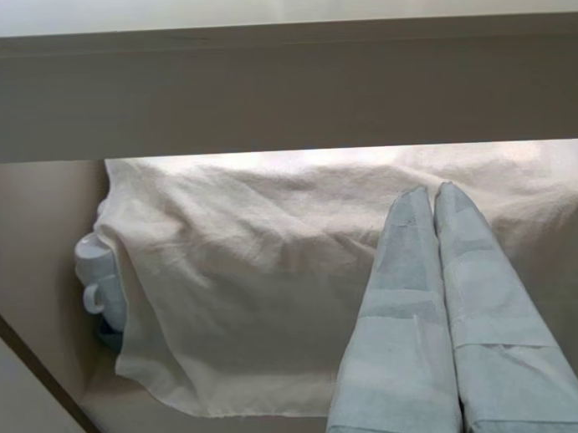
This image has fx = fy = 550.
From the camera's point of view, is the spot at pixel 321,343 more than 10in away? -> yep
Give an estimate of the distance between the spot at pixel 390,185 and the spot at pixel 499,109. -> ~29.9cm
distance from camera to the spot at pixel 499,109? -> ~39.2cm
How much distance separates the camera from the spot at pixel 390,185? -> ~68.7cm
